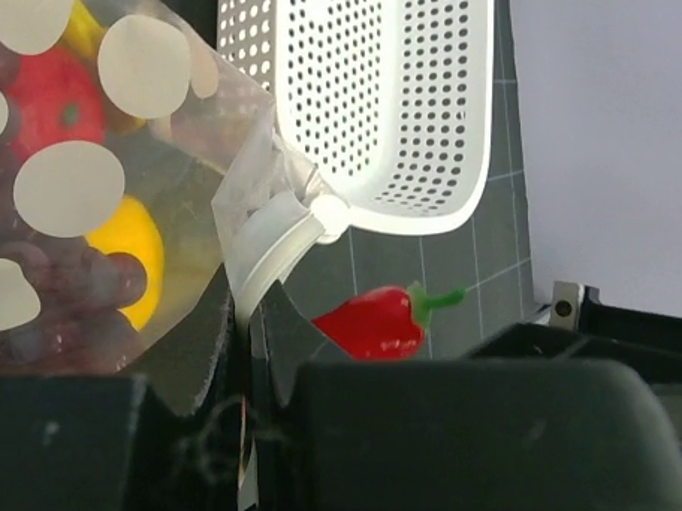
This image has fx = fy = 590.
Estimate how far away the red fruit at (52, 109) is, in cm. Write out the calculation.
Real span ~ 2.9 cm
Edge pixels: (40, 53), (60, 141)
Apparent span = sqrt((60 - 40)**2 + (141 - 53)**2) = 90 px
Depth = focal length * real span / apparent span = 590 * 2.9 / 90 = 19.0 cm
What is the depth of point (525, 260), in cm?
71.5
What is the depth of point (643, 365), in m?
0.171
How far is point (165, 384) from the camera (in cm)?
7.5
